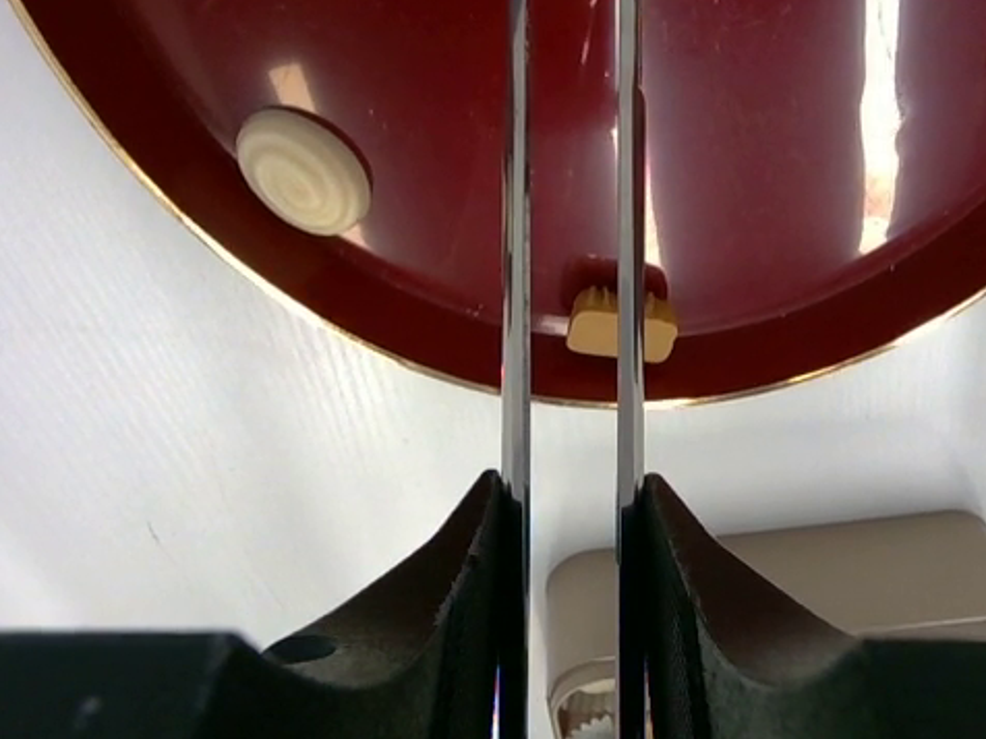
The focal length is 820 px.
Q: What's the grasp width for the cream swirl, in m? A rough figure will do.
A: about 0.03 metres
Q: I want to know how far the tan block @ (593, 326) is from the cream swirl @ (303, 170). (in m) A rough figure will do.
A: about 0.09 metres
